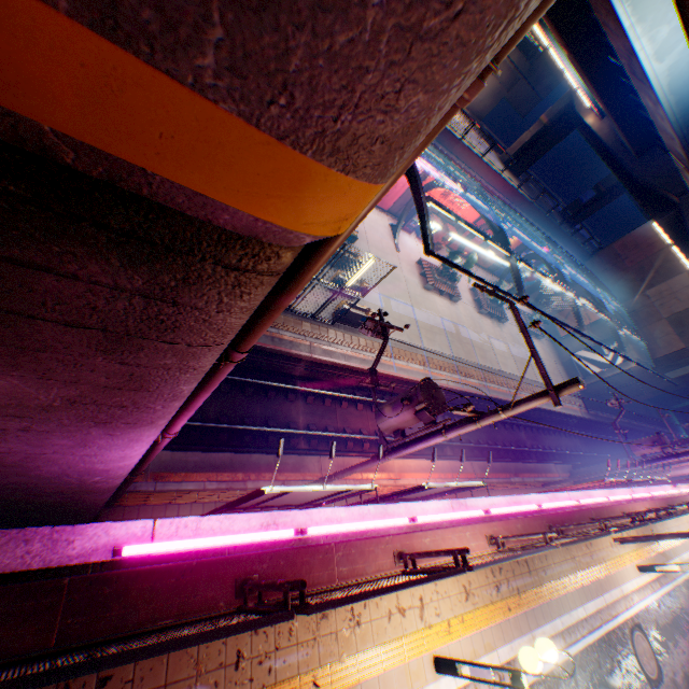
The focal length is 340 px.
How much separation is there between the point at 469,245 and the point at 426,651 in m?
31.8

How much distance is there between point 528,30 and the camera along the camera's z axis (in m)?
1.38

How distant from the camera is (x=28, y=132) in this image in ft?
3.42

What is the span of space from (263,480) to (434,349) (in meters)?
14.5

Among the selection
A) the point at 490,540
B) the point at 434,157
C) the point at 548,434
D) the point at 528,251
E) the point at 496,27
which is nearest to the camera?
the point at 496,27

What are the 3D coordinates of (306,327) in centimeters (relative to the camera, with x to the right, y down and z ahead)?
(-184, -80, 1659)

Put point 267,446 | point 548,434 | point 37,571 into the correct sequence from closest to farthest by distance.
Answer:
point 37,571, point 267,446, point 548,434

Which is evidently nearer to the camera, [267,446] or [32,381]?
[32,381]

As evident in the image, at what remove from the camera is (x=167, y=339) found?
2131 millimetres

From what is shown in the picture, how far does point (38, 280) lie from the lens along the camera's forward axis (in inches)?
62.6

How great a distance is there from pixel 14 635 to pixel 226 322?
132 inches

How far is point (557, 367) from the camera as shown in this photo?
3497 centimetres

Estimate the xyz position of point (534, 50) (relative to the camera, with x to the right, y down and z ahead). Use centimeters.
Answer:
(2096, -3248, 3800)

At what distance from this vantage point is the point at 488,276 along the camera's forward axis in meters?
35.8

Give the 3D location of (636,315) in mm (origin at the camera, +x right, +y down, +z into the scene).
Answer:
(27256, -2660, 32125)

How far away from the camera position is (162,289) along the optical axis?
174cm

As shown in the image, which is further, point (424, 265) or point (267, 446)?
point (424, 265)

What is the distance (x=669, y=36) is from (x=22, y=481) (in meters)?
17.3

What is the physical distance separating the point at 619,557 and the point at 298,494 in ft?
38.9

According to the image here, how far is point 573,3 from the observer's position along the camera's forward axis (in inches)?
684

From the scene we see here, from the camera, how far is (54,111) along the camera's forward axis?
982mm

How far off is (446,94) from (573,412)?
37758mm

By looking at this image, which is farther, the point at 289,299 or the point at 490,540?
the point at 490,540
